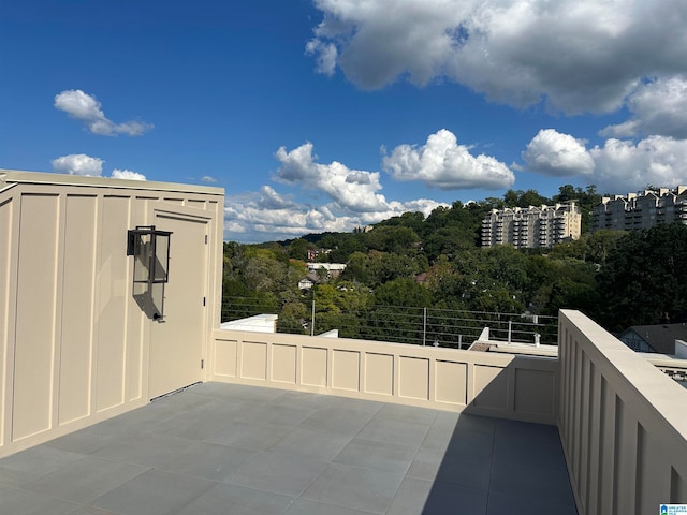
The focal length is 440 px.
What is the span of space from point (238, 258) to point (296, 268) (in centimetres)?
807

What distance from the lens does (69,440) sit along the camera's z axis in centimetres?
336

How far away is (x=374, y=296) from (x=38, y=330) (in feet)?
126

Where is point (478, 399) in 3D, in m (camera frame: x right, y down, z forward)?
(1.28, 1.35, 4.21)

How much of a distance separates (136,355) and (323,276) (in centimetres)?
5072

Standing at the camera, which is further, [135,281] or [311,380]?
[311,380]

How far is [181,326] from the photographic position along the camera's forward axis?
4.70 meters

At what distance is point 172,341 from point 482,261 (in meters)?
42.5

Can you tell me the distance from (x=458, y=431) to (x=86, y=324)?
3.20m

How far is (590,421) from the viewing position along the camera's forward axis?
7.34 ft

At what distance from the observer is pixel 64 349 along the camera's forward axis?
342 centimetres

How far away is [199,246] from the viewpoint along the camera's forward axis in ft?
16.1

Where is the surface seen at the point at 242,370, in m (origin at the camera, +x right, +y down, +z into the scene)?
(-1.15, 1.28, 5.03)

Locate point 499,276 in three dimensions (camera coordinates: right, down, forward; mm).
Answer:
(15258, 1835, 43375)

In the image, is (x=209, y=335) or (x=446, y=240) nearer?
(x=209, y=335)

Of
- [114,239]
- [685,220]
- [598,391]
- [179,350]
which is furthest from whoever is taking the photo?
[685,220]

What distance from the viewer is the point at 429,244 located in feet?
208

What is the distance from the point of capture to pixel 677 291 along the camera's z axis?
31641 millimetres

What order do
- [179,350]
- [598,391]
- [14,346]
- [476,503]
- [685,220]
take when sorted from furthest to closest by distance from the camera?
[685,220] > [179,350] > [14,346] > [476,503] > [598,391]

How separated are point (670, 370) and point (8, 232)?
5322mm

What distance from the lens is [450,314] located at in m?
31.4

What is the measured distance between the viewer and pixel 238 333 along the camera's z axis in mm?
5059

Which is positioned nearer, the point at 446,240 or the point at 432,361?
the point at 432,361
